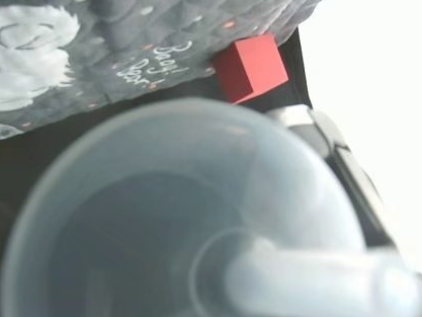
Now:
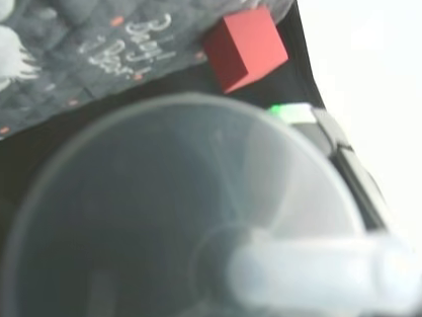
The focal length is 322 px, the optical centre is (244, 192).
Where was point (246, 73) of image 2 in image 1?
[251, 89]
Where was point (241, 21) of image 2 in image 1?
[249, 45]
